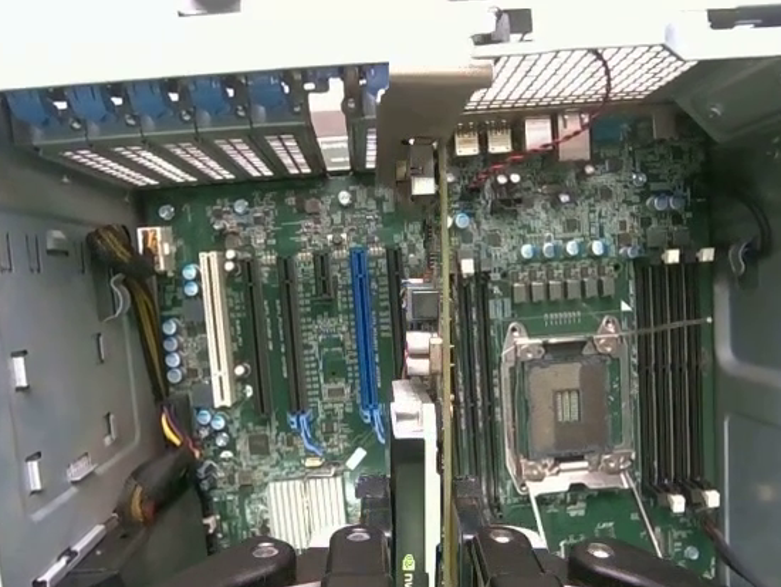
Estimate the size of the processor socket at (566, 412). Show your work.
True size: about 8.6 cm
Endpoints: (562, 337), (571, 486)
Size in the image = sqrt((571 - 562)^2 + (486 - 337)^2) = 149 px
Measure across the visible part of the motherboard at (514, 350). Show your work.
True size: about 31.6 cm
Endpoints: (167, 361), (711, 344)
Size in the image = sqrt((711 - 167)^2 + (361 - 344)^2) = 544 px
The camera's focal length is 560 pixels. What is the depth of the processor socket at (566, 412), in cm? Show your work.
Distance = focal length * true size / size in the image = 560 * 8.6 / 149 = 32.3 cm
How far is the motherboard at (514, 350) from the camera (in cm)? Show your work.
Distance = focal length * true size / size in the image = 560 * 31.6 / 544 = 32.5 cm
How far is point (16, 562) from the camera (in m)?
0.19
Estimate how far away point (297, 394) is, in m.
0.32
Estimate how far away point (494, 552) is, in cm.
10.2
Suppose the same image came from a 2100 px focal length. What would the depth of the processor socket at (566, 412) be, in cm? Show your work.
Distance = focal length * true size / size in the image = 2100 * 8.6 / 149 = 121.2 cm
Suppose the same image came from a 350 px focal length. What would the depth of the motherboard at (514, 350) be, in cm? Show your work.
Distance = focal length * true size / size in the image = 350 * 31.6 / 544 = 20.3 cm
